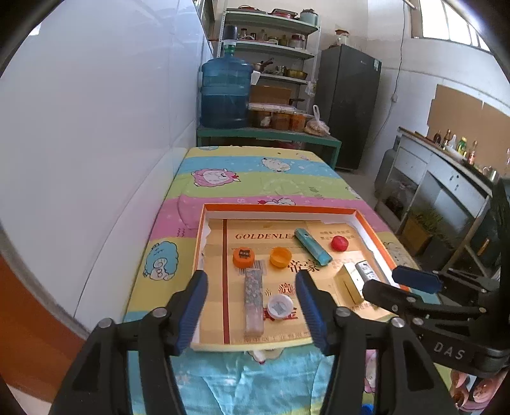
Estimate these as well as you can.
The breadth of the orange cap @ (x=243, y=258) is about 3 cm.
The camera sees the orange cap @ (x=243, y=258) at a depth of 26 cm.
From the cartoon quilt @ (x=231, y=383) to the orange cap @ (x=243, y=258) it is 16 cm.
